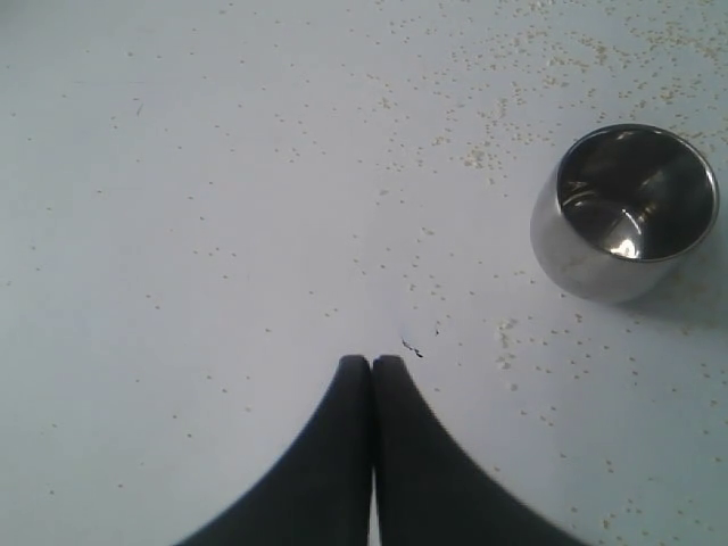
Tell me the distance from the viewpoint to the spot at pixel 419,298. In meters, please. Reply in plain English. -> Looking through the camera, the spot at pixel 419,298 is about 0.320 metres away.
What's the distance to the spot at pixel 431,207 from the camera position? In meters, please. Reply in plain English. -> From where the picture was taken, the spot at pixel 431,207 is about 0.339 metres away.
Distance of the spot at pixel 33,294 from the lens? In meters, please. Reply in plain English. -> Judging by eye, the spot at pixel 33,294 is 0.350 metres from the camera.
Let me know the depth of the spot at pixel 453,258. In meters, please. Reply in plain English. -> The image puts the spot at pixel 453,258 at a depth of 0.326 metres.
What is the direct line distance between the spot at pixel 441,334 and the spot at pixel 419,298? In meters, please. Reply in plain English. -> The spot at pixel 441,334 and the spot at pixel 419,298 are 0.024 metres apart.
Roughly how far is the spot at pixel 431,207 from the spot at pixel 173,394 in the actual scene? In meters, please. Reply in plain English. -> The distance separating the spot at pixel 431,207 and the spot at pixel 173,394 is roughly 0.184 metres.
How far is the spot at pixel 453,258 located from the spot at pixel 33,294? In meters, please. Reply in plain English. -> The distance separating the spot at pixel 453,258 and the spot at pixel 33,294 is roughly 0.259 metres.
